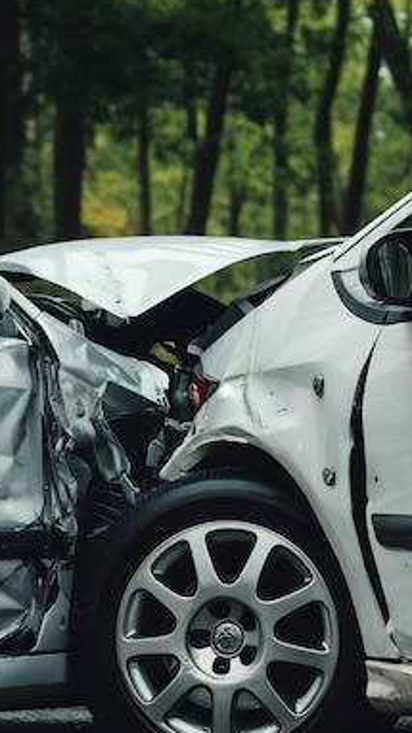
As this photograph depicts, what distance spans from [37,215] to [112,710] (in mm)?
18693

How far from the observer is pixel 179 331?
245 inches

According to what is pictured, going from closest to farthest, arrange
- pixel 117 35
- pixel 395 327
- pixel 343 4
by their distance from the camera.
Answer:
pixel 395 327 → pixel 117 35 → pixel 343 4

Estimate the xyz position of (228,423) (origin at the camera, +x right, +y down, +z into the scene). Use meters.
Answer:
(0.06, 0.15, 5.29)

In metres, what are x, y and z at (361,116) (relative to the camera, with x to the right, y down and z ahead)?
(2.15, -3.46, 28.25)

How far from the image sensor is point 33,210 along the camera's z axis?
2363 centimetres

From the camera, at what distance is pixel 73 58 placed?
21255 millimetres

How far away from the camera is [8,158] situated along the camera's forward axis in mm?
23278

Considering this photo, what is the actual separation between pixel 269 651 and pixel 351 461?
528mm

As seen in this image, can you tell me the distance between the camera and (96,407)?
5574 millimetres

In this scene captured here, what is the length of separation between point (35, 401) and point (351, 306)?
87cm

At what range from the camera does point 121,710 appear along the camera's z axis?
516cm

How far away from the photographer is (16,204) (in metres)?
23.3

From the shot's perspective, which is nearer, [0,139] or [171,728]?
[171,728]

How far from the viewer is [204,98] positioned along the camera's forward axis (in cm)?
2208

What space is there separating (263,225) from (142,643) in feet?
132

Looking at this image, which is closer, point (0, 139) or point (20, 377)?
point (20, 377)

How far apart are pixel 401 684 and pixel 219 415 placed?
93 cm

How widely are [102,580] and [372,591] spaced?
72 cm

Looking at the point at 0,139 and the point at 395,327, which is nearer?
the point at 395,327

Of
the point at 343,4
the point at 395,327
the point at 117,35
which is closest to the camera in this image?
the point at 395,327

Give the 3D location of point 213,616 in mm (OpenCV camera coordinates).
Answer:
(19, 633, 5134)

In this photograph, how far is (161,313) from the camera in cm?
620
